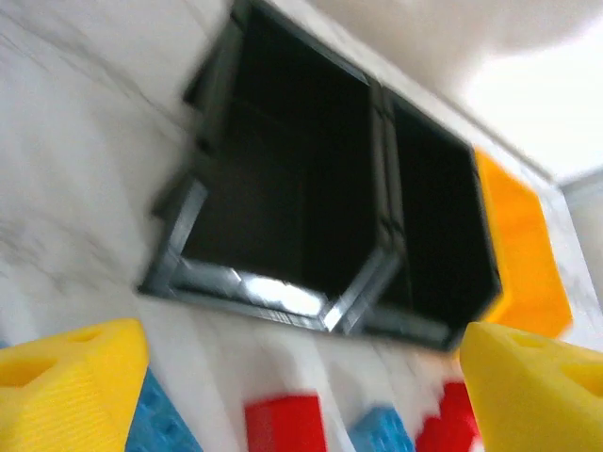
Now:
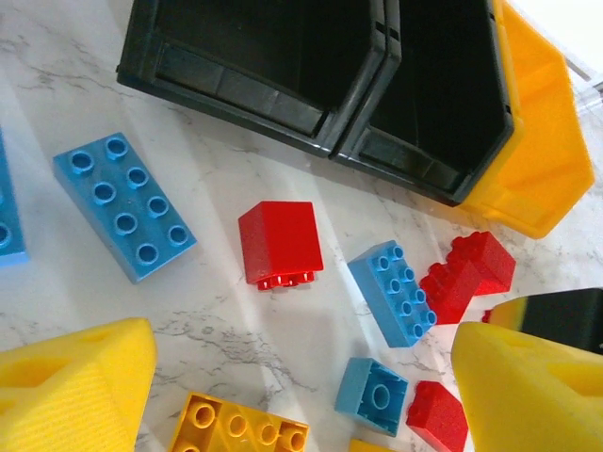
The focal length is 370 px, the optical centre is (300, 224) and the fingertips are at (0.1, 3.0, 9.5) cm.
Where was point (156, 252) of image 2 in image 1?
out of view
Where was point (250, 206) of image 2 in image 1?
[257, 396]
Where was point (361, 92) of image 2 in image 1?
[365, 282]
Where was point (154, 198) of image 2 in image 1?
[169, 423]
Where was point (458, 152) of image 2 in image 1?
[449, 302]
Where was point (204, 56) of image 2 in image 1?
[223, 269]
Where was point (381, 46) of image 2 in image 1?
[386, 245]
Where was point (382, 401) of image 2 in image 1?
out of view
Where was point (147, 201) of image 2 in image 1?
[160, 427]
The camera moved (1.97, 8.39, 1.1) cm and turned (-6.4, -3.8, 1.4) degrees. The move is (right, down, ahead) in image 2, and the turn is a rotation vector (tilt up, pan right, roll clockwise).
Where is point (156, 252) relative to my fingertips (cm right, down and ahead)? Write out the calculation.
In image 1: out of view, so can't triangulate
Estimated depth ≈ 16.0 cm
Right of the camera = (x − centre x) × depth ÷ focal length = (156 − 300) × 16.0 ÷ 370 = -6.2 cm
Down from the camera = (y − centre y) × depth ÷ focal length = (252 − 224) × 16.0 ÷ 370 = 1.2 cm
Offset = (right, down, depth) − fingertips = (-6.2, 1.2, 16.0) − (0.1, 3.0, 9.5) = (-6.3, -1.8, 6.5) cm
Would the fingertips close on that exact spot? no
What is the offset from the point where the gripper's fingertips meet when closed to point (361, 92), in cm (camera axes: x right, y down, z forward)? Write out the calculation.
In image 1: (365, 282)
Lens distortion: small
Without the rotation = (365, 282) rotated by (6.4, 3.8, -1.4) degrees = (391, 239)
Parallax in y = 239 − 92 = 147 px
Pixels from centre = 239 − 224 = 15 px
Depth = (focal length × move down − pixels from centre × move ahead) ÷ parallax = (370 × 8.39 − 15 × 1.1) ÷ 147 = (3104.3 − 16.5) ÷ 147 = 3087.8 ÷ 147 = 21.0 cm
Right of the camera = (x − centre x) × depth ÷ focal length = (361 − 300) × 21.0 ÷ 370 = 3.5 cm
Down from the camera = (y − centre y) × depth ÷ focal length = (92 − 224) × 21.0 ÷ 370 = -7.5 cm
Offset = (right, down, depth) − fingertips = (3.5, -7.5, 21.0) − (0.1, 3.0, 9.5) = (3.4, -10.5, 11.5) cm
Would the fingertips close on that exact spot? no
